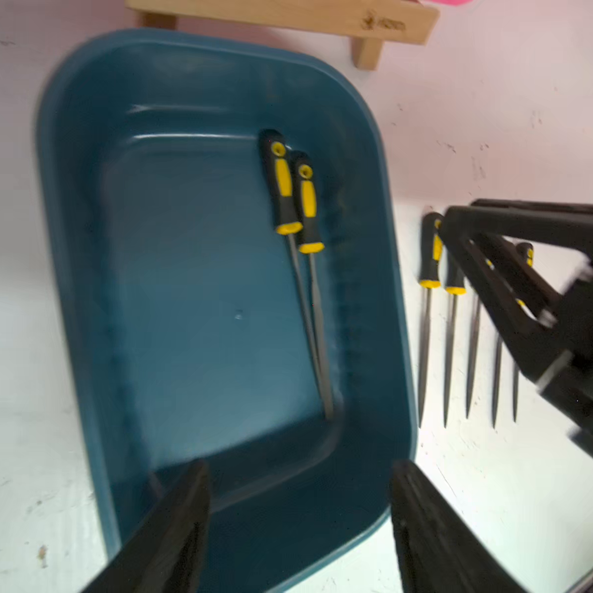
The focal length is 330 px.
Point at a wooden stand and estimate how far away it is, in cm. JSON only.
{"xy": [372, 21], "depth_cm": 20.2}
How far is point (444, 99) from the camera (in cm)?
30.5
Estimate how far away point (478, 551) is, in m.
0.062
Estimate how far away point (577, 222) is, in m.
0.130
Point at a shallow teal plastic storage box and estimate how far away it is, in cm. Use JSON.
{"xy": [194, 377], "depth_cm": 20.2}
